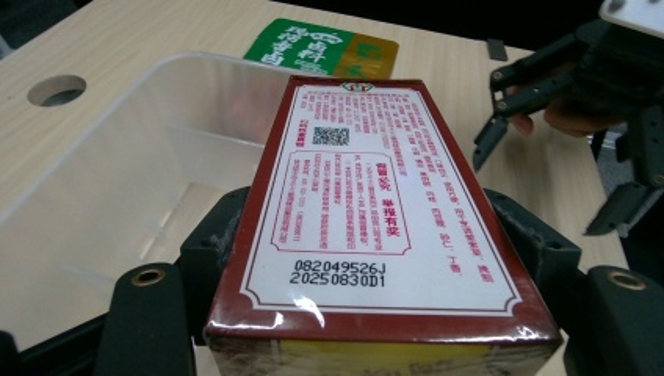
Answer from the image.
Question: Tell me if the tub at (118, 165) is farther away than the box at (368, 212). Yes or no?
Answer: Yes

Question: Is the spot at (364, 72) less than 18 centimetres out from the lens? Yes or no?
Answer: No

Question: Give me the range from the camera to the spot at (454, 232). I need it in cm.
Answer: 7.2

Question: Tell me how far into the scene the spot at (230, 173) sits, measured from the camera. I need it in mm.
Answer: 246

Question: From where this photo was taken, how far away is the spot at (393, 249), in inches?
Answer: 2.7

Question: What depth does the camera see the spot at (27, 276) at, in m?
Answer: 0.158

